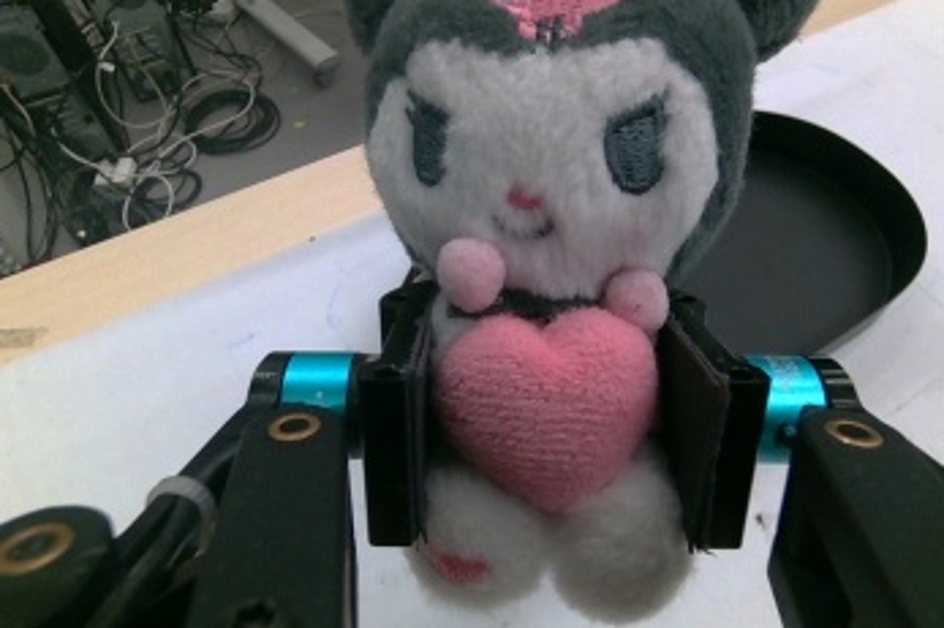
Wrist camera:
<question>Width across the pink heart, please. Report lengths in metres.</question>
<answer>It's about 0.027 m across.</answer>
